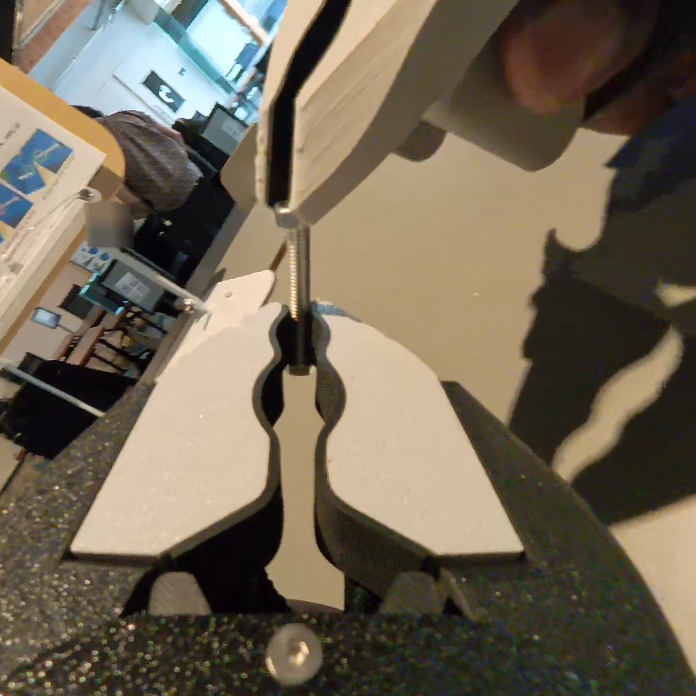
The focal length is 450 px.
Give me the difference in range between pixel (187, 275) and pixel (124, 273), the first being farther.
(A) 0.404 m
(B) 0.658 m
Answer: (A) 0.404 m
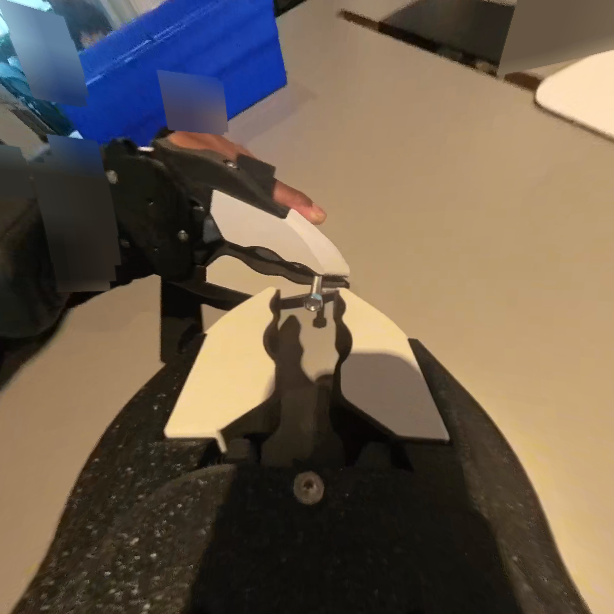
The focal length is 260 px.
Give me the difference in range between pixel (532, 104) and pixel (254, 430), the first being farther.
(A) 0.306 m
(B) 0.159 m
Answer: (B) 0.159 m
